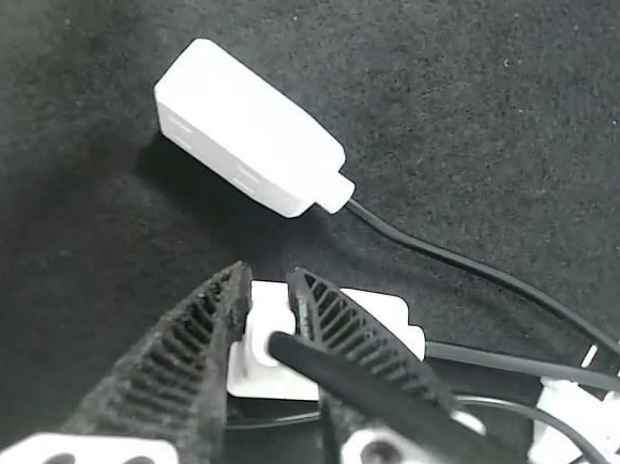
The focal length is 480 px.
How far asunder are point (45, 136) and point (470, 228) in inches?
4.96

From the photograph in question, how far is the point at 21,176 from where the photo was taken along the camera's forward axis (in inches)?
5.04

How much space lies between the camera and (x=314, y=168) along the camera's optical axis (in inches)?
4.55

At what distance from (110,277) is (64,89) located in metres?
0.053

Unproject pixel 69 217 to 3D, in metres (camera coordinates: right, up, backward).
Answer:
(-0.064, 0.004, -0.129)

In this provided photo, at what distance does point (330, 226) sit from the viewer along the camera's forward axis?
14.4cm

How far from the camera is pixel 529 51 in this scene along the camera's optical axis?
0.164 meters

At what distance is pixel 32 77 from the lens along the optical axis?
0.132 m

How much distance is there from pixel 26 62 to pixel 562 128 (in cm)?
16.5

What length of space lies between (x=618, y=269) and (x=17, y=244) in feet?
0.594

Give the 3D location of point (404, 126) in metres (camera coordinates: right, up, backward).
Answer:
(0.030, 0.033, -0.152)

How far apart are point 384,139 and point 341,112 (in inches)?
0.63

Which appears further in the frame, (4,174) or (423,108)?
(423,108)

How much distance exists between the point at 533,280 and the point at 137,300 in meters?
0.120

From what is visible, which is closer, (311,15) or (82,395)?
(82,395)

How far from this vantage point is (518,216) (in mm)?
156

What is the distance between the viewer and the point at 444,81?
15.7cm

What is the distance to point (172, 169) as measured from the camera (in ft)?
0.447

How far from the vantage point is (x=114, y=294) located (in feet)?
0.426

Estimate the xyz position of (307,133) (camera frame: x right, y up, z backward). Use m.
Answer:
(-0.001, 0.024, -0.115)

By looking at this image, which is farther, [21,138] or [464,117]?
[464,117]
